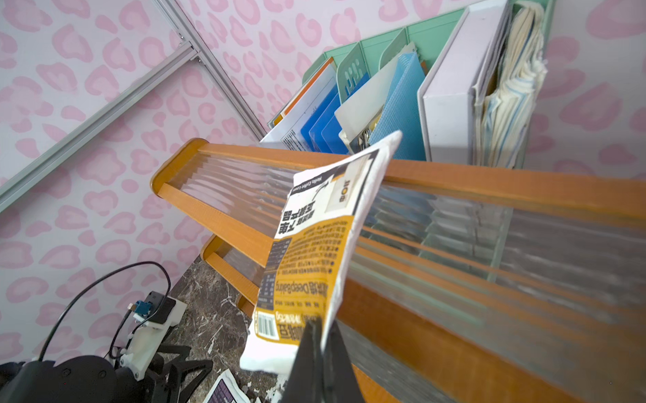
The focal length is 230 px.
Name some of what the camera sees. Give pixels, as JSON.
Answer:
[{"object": "yellow-orange pouch", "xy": [306, 252]}, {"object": "shelf", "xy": [492, 177]}]

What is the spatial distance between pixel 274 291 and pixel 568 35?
406 millimetres

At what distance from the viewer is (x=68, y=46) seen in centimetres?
48.1

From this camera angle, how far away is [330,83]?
0.439 m

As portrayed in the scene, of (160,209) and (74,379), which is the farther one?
(160,209)

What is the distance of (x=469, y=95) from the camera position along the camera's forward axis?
20.6 centimetres

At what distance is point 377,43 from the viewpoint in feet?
1.259

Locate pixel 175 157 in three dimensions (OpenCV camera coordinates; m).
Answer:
(-0.230, -0.064, 0.354)

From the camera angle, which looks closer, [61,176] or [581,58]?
[581,58]

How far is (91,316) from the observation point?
0.592 m

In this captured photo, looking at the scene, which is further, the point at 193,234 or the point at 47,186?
the point at 193,234

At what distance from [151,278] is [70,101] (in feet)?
1.512

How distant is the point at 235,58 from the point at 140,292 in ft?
2.232

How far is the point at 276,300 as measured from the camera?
0.108 metres

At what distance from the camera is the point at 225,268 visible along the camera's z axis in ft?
1.247

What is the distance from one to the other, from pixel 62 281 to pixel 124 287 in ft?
0.407

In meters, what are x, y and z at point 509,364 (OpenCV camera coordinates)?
(0.067, 0.054, 0.083)

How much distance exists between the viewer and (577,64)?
0.923ft
